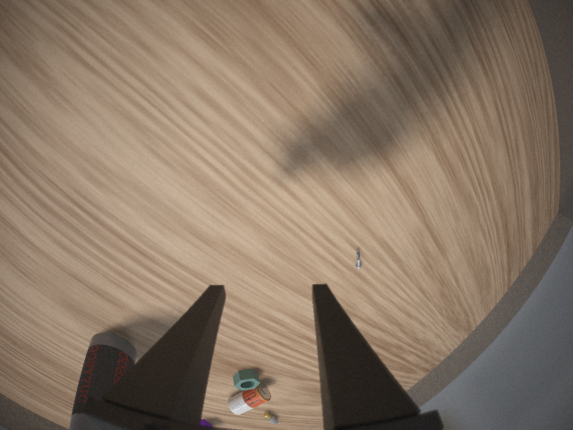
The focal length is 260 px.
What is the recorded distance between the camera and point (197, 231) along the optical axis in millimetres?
176

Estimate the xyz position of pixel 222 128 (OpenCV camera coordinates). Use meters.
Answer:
(-0.040, -0.054, 0.153)

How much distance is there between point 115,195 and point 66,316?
0.141 metres

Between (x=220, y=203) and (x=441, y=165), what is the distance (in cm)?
20.0

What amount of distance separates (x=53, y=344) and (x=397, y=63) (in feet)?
1.375

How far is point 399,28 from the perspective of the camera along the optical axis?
152mm

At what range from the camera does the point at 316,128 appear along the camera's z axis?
0.170 metres

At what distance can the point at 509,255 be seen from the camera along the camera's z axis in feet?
1.162

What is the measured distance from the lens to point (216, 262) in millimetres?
190

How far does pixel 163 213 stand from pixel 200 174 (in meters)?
0.038

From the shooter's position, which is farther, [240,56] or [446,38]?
[446,38]

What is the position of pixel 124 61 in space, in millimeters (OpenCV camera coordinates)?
(-98, -92, 117)

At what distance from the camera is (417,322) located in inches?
12.62

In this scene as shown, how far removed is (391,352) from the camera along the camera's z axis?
33.6cm

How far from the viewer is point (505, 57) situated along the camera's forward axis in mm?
187

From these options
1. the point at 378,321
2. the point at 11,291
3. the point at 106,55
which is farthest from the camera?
the point at 378,321

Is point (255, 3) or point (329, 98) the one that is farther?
point (329, 98)
